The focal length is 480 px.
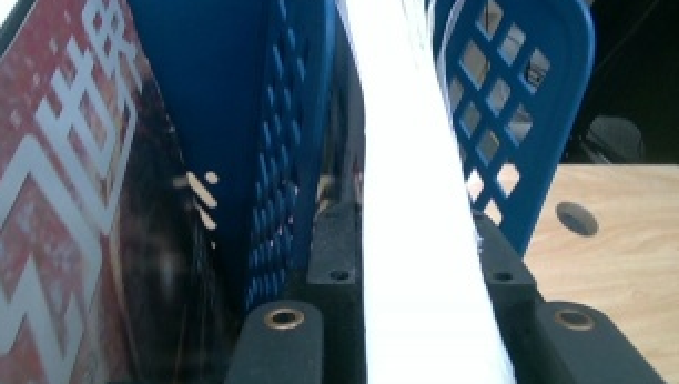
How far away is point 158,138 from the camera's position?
0.19 metres

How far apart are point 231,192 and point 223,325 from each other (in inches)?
3.48

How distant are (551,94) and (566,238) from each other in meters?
0.38

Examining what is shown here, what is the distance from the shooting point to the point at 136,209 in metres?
0.15

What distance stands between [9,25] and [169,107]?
0.12 m

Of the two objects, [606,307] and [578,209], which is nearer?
[606,307]

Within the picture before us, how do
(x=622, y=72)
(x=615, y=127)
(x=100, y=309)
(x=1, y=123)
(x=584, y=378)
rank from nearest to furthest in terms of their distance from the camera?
(x=584, y=378)
(x=1, y=123)
(x=100, y=309)
(x=622, y=72)
(x=615, y=127)

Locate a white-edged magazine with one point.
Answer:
(424, 280)

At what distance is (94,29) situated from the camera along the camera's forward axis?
0.14 m

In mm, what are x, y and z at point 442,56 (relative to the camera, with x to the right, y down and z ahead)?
(47, -62, 221)

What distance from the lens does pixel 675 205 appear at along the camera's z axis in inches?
22.56

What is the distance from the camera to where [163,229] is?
18.2 centimetres

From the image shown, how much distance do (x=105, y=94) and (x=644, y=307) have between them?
0.49 meters

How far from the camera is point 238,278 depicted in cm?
30.4

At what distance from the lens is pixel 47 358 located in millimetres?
94

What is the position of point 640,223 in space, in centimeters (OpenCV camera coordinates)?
(34.2, 3.5, 53.4)

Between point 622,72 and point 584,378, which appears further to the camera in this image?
point 622,72

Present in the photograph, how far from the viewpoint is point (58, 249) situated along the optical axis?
10.3 cm
